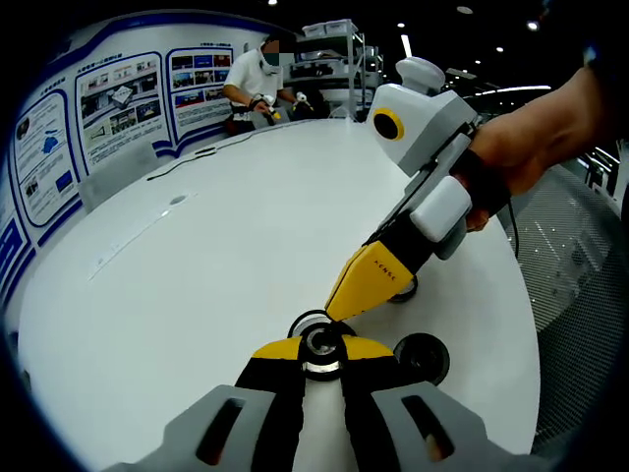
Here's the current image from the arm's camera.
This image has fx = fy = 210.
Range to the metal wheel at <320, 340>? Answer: about 12.4 cm
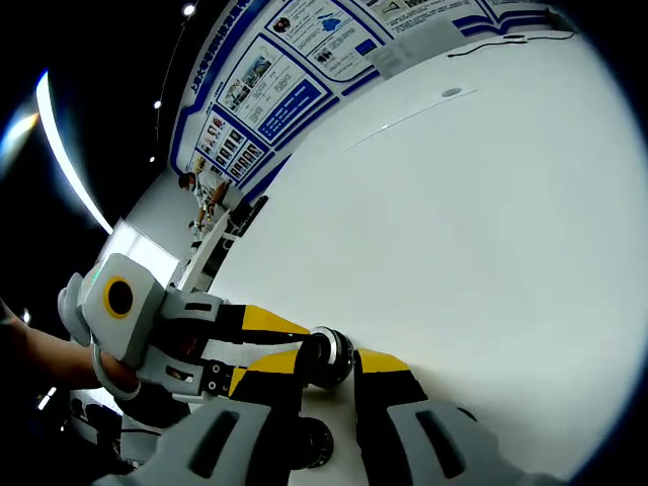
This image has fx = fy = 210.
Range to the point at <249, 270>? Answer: about 38.1 cm
